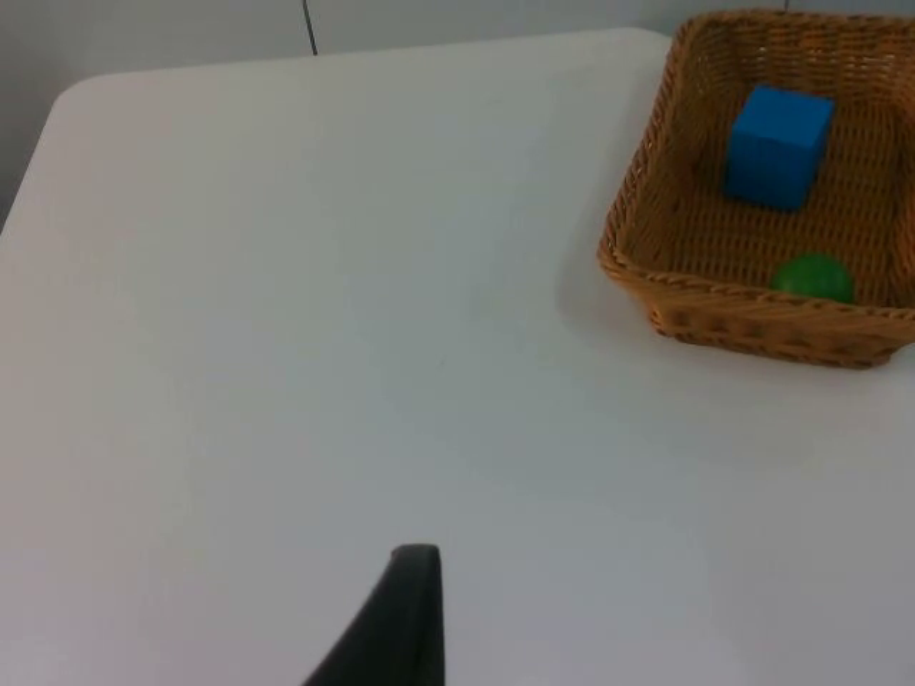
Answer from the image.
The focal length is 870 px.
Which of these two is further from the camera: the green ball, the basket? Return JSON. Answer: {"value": "basket"}
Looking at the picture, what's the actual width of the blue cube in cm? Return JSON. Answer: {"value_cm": 5.6}
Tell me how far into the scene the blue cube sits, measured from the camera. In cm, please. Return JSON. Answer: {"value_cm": 53.1}
